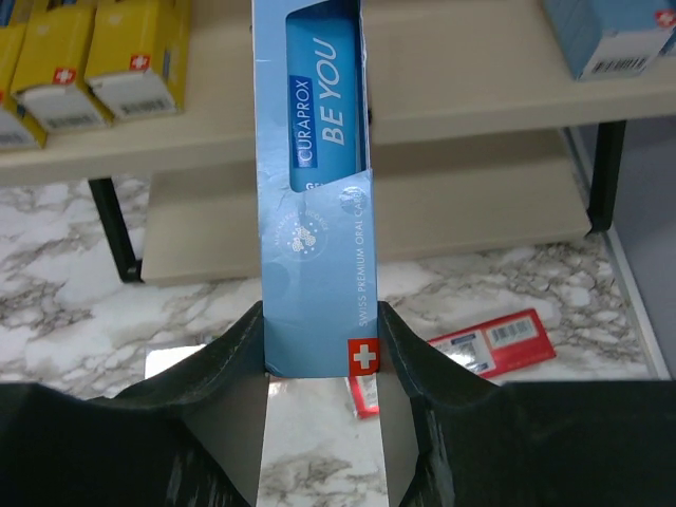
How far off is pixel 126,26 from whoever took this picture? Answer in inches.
8.8 in
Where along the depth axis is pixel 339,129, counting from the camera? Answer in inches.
5.6 in
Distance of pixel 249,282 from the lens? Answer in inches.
17.6 in
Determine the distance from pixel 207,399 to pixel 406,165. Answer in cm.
42.0 cm
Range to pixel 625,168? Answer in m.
0.454 m
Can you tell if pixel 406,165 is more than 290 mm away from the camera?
Yes
